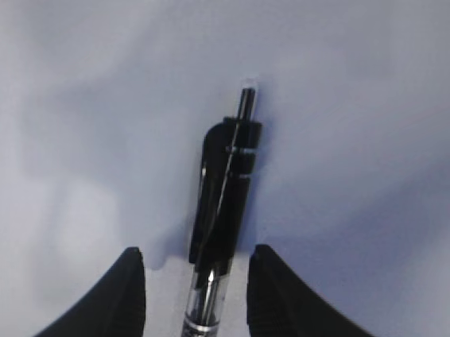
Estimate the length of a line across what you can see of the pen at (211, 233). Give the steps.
Actual size ≈ 1.4 cm
Endpoints: (193, 230), (238, 239)
Apparent size = √((238 − 193)² + (239 − 230)²) = 46 px
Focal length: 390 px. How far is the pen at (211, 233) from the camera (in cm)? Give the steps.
Depth = focal length × actual size / apparent size = 390 × 1.4 / 46 = 11.9 cm
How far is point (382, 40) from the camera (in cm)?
11.0
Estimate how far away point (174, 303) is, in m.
0.136
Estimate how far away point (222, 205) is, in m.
0.117
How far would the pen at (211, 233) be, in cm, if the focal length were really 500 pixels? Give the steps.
Depth = focal length × actual size / apparent size = 500 × 1.4 / 46 = 15.2 cm
